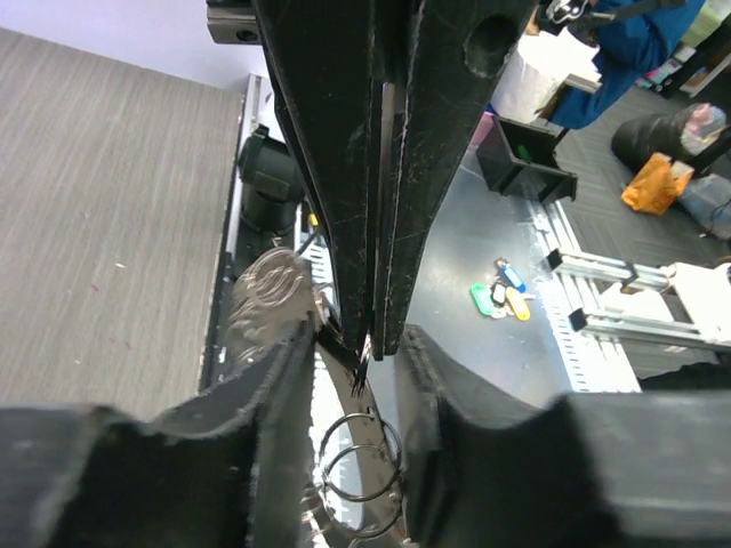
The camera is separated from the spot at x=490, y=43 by 2.9 inches.
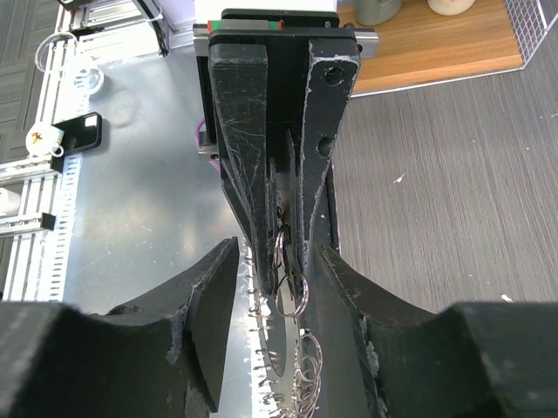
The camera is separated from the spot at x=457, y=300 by 18.0 inches.
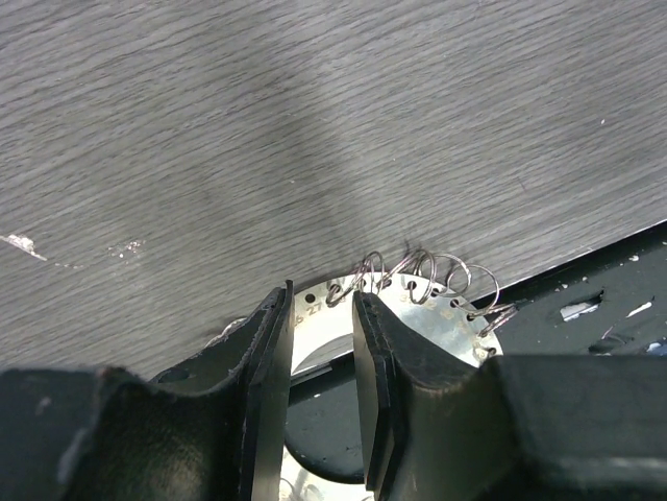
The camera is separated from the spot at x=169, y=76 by 5.6 inches.
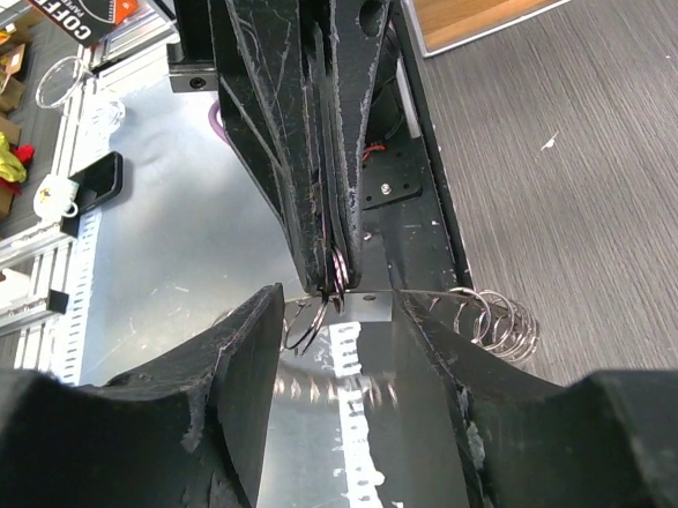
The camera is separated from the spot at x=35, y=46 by 108.6 inches.
